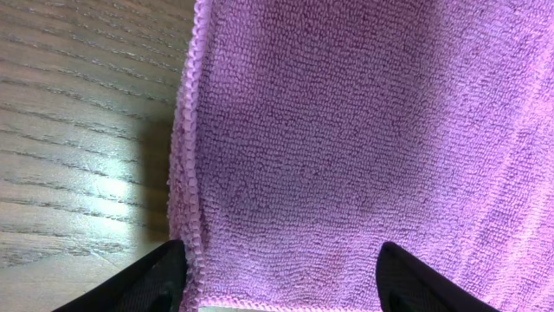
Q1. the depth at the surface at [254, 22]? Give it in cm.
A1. 8.8

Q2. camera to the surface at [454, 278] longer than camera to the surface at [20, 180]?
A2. Yes

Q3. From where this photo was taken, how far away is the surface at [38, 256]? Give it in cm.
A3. 9.4

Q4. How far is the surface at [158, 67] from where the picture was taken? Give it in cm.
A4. 8.7

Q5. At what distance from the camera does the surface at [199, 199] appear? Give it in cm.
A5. 9.7

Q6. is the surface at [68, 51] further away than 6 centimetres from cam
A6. Yes

